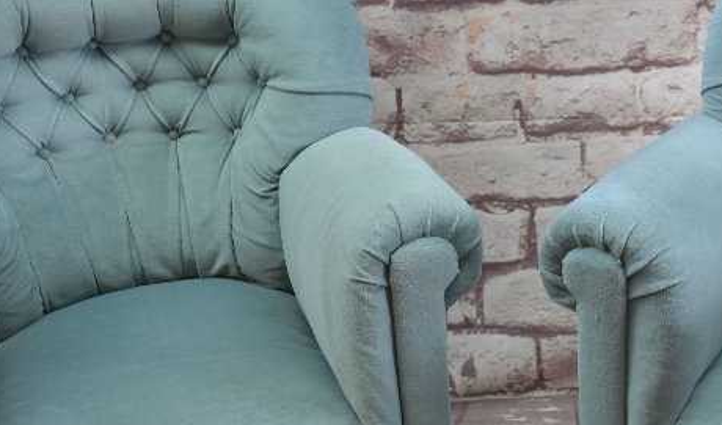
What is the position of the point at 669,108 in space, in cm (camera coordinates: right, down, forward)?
(57, -19, 219)

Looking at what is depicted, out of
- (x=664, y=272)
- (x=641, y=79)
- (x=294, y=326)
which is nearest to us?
(x=664, y=272)

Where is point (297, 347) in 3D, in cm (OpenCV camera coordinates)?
(-9, 19, 168)

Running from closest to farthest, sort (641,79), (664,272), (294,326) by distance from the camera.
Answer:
1. (664,272)
2. (294,326)
3. (641,79)

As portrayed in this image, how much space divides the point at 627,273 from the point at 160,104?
91 cm

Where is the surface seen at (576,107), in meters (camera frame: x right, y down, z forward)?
(0.40, -0.20, 2.21)

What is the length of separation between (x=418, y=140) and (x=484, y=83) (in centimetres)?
16

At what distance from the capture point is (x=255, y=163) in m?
1.91

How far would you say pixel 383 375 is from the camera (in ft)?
4.84

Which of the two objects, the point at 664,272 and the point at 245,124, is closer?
the point at 664,272

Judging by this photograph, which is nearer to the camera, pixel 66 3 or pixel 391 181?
pixel 391 181

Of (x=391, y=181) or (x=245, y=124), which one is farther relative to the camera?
(x=245, y=124)

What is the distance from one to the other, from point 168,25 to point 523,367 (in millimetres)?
948

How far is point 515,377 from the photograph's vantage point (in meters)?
2.38

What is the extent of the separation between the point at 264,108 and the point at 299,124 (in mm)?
70

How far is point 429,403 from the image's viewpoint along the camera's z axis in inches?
59.2

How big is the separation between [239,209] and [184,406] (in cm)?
48

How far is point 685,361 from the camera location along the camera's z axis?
1390mm

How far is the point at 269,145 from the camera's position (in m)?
1.90

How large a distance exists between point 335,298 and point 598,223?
0.34m

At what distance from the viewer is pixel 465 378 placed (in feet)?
7.84

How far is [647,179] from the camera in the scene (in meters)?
1.46

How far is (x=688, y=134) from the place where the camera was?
168 centimetres
